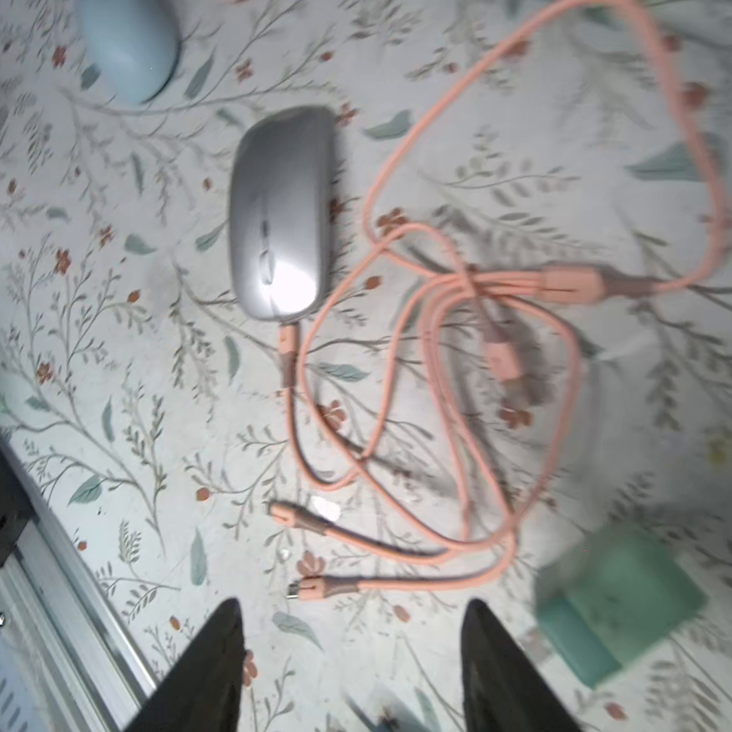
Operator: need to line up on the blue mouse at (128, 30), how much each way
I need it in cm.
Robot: 14.7 centimeters to the left, 15.0 centimeters up
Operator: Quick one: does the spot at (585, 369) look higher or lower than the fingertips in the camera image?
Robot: higher
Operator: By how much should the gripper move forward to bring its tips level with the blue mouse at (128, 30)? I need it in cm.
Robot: 27.3 centimeters
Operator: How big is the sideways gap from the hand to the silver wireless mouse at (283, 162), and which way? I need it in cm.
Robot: 4.0 centimeters to the left
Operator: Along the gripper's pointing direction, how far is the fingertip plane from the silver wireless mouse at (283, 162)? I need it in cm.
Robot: 18.4 centimeters
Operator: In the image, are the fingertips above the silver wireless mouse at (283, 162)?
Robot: no
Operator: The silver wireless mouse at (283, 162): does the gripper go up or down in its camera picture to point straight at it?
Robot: up
